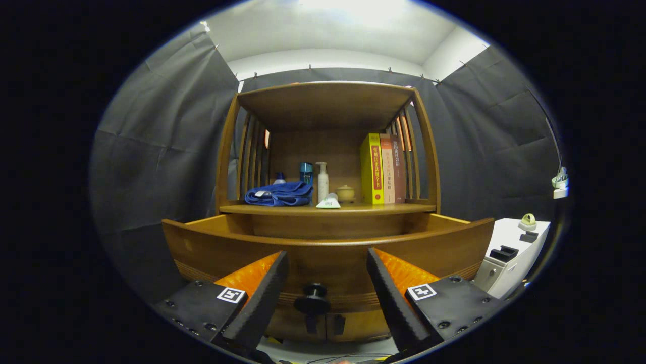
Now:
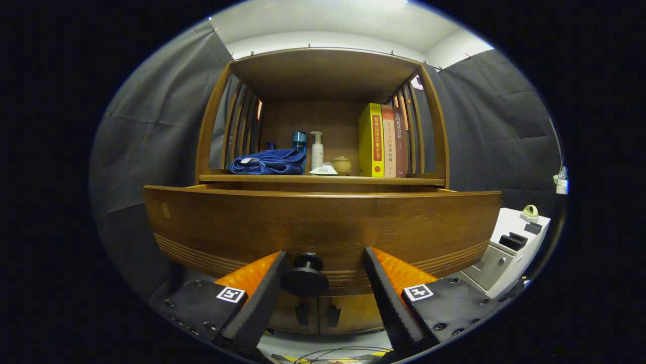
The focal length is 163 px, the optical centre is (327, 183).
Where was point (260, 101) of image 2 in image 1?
[267, 130]
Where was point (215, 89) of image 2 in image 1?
[227, 122]
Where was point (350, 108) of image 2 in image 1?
[351, 136]
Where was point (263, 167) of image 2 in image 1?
[275, 199]
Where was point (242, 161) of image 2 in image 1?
[256, 193]
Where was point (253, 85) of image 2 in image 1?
[260, 116]
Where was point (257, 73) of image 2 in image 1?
[264, 105]
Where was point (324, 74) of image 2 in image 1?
[326, 106]
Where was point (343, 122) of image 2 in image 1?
[345, 151]
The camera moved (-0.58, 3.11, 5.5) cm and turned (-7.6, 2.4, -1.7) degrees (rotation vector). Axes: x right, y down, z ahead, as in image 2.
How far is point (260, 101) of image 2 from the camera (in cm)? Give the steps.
Match in image 1: (267, 130)
Lens distortion: too large to triangulate
Depth: about 55.6 cm
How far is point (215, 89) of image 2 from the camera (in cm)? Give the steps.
Match in image 1: (227, 122)
Lens distortion: too large to triangulate
Depth: about 25.9 cm
